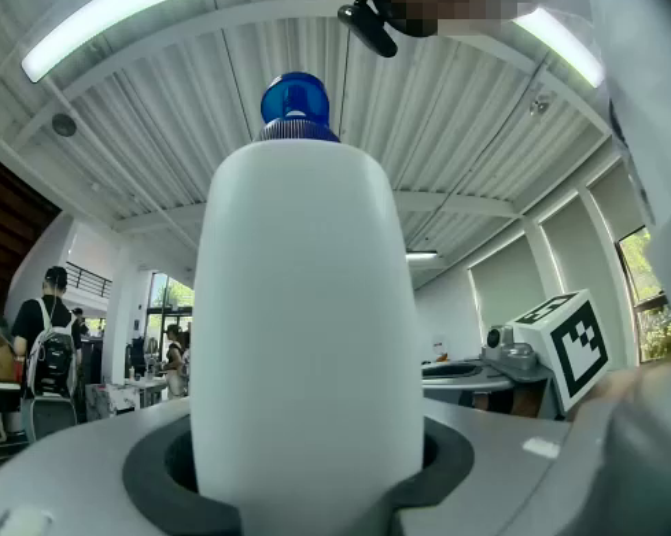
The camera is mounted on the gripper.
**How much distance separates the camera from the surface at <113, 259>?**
about 2263 millimeters

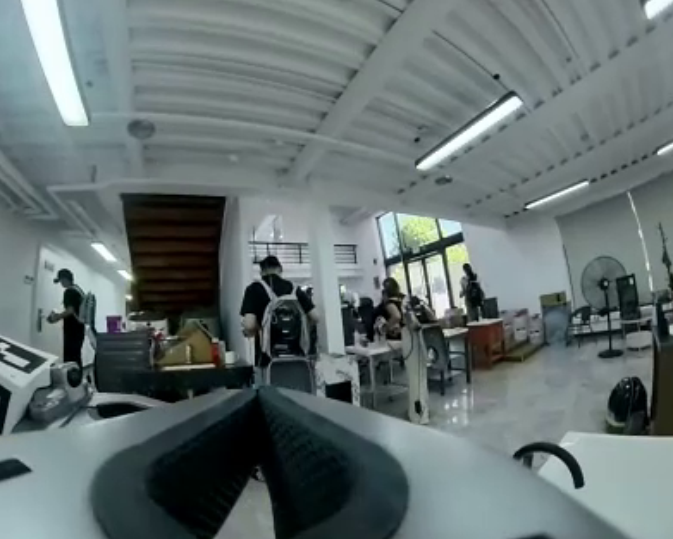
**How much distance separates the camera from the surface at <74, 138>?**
about 1367 millimeters

